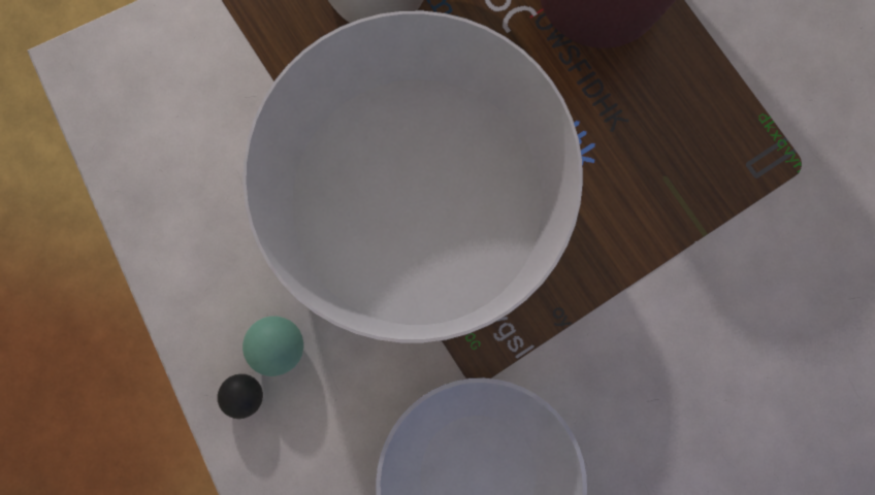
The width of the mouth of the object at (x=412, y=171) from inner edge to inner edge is 21 cm.
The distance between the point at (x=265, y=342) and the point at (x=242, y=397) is 4 cm.
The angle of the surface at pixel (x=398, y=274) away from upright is 90°.
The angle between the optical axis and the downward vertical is 7°.
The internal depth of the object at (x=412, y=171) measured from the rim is 9 cm.
